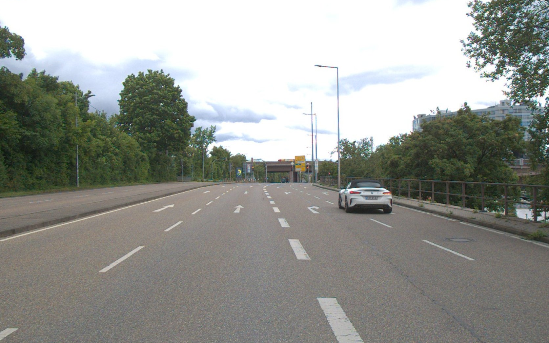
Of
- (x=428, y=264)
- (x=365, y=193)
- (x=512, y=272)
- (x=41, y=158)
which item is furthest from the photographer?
(x=41, y=158)

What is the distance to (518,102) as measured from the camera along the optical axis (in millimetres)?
18338

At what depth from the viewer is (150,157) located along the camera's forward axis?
75.2 metres

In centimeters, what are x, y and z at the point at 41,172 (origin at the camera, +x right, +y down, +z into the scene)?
(-1738, 7, 3960)

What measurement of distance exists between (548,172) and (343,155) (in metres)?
41.1

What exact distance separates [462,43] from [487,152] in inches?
664

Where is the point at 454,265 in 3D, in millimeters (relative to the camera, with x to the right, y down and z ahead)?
(3108, 1556, 9148)

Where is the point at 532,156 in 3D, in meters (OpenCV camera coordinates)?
(8.41, -0.45, 17.23)

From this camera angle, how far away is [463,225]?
1672 cm

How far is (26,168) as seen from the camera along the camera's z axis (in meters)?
37.0

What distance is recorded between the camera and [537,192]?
1681cm

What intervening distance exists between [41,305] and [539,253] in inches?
360

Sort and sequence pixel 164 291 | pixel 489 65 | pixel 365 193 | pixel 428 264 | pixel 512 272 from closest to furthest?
pixel 164 291 → pixel 512 272 → pixel 428 264 → pixel 489 65 → pixel 365 193

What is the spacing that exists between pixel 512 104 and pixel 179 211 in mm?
13136

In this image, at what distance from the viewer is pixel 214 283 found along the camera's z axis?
7504 millimetres

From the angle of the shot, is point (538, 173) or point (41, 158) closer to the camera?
point (538, 173)

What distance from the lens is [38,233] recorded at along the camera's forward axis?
13.6m

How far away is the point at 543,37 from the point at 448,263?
32.6ft

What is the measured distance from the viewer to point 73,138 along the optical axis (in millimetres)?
41637

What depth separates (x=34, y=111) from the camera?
35.7m

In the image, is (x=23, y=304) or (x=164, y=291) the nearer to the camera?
(x=23, y=304)

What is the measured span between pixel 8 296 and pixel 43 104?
3285 centimetres

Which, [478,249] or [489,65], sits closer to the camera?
[478,249]
